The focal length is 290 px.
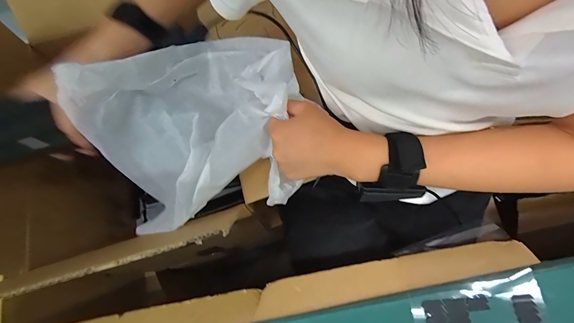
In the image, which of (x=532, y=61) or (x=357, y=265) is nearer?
(x=532, y=61)

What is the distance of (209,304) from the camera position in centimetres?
28.4

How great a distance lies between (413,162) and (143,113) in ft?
0.879

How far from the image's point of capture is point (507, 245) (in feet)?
0.943

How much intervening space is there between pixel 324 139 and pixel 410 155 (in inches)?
3.08

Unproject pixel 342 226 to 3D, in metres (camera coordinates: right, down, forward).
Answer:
(0.077, 0.090, 0.399)

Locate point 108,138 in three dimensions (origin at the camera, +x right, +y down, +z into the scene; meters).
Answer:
(-0.180, -0.023, 0.289)

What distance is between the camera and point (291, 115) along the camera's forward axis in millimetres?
304

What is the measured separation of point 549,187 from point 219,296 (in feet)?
1.029

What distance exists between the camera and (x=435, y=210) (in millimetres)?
395

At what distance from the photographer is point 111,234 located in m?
0.554

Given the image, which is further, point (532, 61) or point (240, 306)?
point (240, 306)

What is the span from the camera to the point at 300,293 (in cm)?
27.7

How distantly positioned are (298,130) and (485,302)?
0.228 metres

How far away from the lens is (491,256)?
282 mm

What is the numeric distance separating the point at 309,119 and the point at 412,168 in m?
0.104

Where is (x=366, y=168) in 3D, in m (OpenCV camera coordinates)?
(0.075, 0.007, 0.271)

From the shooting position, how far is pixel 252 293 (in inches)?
11.38

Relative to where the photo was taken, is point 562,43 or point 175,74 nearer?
point 562,43

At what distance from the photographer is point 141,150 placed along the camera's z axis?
0.311m

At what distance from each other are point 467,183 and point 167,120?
0.973ft
